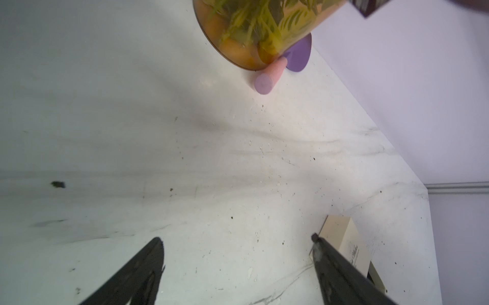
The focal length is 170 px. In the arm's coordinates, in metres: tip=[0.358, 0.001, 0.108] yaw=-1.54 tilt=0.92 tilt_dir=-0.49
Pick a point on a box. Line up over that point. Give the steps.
Box: at (338, 232)
Spot straight below the gripper: (190, 229)
Error right in the picture ≈ 0.215 m
Error up in the picture ≈ -0.016 m
Picture right, in the arm's axes = (cos(yaw), sin(yaw)) = (cos(-1.54), sin(-1.54)) = (0.031, -1.000)
Picture up, in the arm's axes = (-sin(yaw), cos(yaw)) = (1.000, 0.031)
Move = error right · picture right + error up · picture up = 0.215 · (0.031, -1.000) + (-0.016) · (1.000, 0.031) = (-0.009, -0.215) m
Goal = tip + move = (0.358, 0.001) + (-0.009, -0.215) = (0.349, -0.214) m
Length of the move = √((-0.009)² + (-0.215)²) = 0.215 m
Lined up already (within 0.02 m)? 0.215 ≥ 0.02, so no
